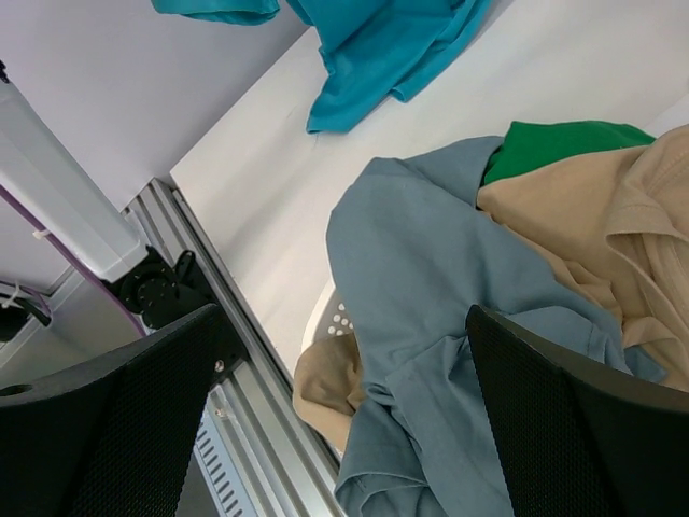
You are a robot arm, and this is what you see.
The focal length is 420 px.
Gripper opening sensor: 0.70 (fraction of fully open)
Is the point at pixel (336,319) sitting left or right of the fingertips? -> left
Is the target, the clothes at pixel (431,280), left or right of where the fingers are? -> right
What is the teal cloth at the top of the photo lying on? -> The teal cloth is lying on a white surface.
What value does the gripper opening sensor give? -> 0.70 of fully open
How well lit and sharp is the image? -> The scene is evenly lit and mostly clear, though slightly soft in detail.
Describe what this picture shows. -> A gripper's two black fingers reach over a pile of grey-blue, tan and green fabric on a white table, with teal cloth farther back and metal rails and a white robot part at the left.
